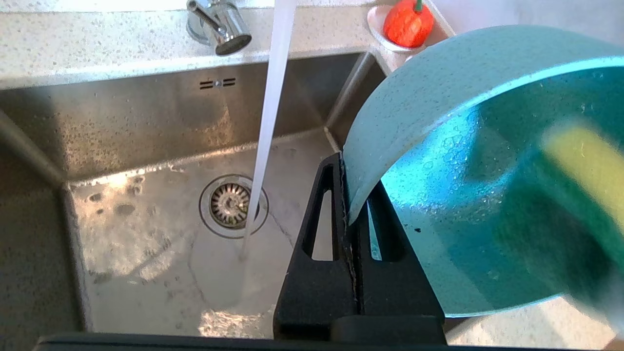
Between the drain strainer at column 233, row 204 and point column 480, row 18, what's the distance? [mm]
~469 millimeters

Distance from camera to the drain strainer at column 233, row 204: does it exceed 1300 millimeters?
No

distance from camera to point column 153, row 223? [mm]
~495 millimeters

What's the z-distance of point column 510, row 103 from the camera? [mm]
~136 millimeters

